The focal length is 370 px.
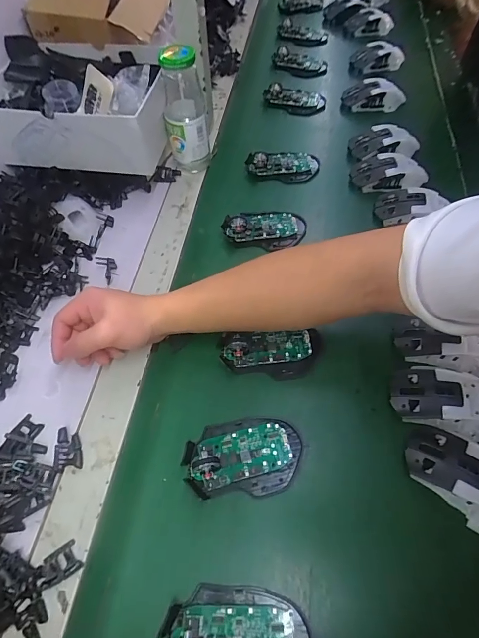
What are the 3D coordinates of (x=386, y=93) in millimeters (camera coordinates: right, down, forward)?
(257, -395, 651)

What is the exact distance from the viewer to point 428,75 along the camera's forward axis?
72.6 cm

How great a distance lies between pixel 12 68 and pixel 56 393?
1.591 ft

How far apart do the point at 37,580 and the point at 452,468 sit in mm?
377

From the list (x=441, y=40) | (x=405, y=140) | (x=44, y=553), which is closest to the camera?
(x=44, y=553)

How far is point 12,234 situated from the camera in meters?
0.490

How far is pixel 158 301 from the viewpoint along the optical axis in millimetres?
401

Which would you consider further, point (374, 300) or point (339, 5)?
point (339, 5)

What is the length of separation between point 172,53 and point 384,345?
1.492 feet

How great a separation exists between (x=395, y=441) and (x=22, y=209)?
57.0 cm

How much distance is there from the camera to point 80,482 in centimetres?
37.0

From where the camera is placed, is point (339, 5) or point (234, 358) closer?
point (234, 358)

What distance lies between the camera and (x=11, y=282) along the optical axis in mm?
476

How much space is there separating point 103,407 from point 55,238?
0.249 m

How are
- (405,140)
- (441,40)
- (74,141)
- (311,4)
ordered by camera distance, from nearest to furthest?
(74,141) → (405,140) → (441,40) → (311,4)

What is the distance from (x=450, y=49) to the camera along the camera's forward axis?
0.772 metres

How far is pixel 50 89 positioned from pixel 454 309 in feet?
1.819

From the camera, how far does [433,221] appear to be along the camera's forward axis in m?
0.300

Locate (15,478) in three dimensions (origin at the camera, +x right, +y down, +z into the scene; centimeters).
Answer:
(-21.7, 15.5, 36.0)

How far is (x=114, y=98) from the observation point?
0.465 m

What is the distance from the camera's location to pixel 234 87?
744 millimetres

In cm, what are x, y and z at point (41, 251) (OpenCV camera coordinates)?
(-27.5, -9.3, 51.6)

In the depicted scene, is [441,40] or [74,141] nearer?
[74,141]
